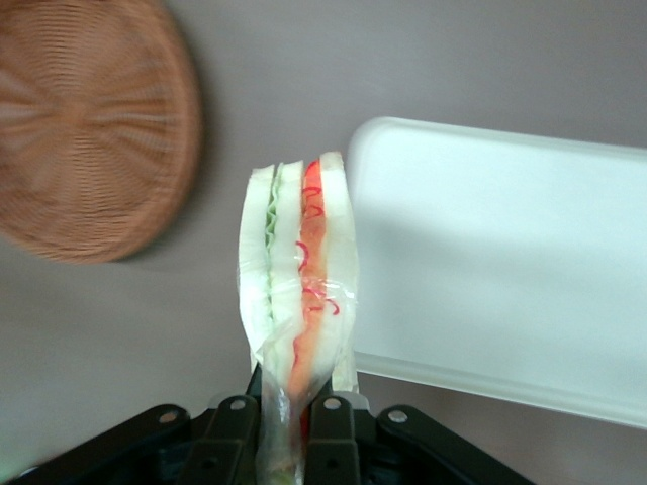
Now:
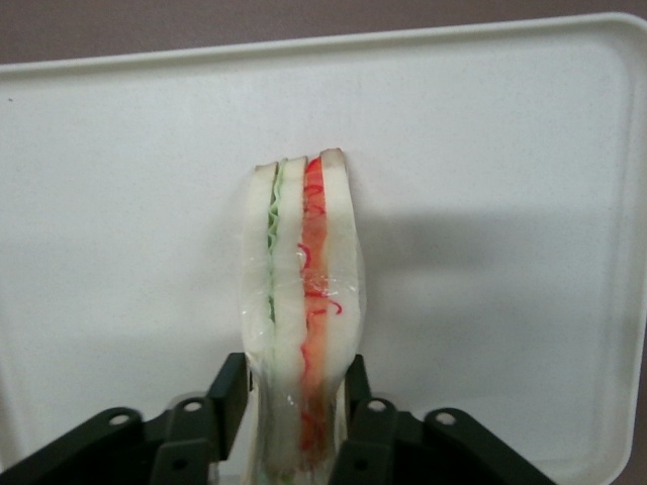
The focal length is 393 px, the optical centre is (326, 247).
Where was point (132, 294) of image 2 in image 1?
[436, 251]
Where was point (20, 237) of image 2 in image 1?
[386, 207]
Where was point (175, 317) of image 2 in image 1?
[455, 270]
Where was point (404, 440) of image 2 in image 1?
on the gripper
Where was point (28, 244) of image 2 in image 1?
[389, 211]
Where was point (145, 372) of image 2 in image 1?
[424, 296]
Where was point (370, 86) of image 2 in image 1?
[617, 170]
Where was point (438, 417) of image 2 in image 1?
on the gripper
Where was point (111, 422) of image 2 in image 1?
on the gripper
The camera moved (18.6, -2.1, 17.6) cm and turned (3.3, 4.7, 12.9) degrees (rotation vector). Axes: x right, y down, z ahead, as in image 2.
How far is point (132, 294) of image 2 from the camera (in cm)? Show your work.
Match in image 1: (436, 251)
Lens distortion: small
With the camera's turn undone = (436, 251) rotated by (-3.3, -4.7, -12.9) degrees = (403, 253)
Disparity in x = 403 - 132 = 271 px
Pixels from centre = 403 - 326 = 77 px
Depth = (focal length * move right - pixels from centre * move ahead) / disparity = (393 * 18.6 - 77 * 17.6) / 271 = (7309.8 - 1355.2) / 271 = 5954.6 / 271 = 22.0 cm
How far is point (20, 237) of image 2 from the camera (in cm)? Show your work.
Match in image 1: (386, 207)
Lens distortion: small
With the camera's turn undone = (386, 207) rotated by (-3.3, -4.7, -12.9) degrees = (346, 221)
Disparity in x = 346 - 20 = 326 px
Pixels from centre = 346 - 326 = 20 px
Depth = (focal length * move right - pixels from centre * move ahead) / disparity = (393 * 18.6 - 20 * 17.6) / 326 = (7309.8 - 352) / 326 = 6957.8 / 326 = 21.3 cm
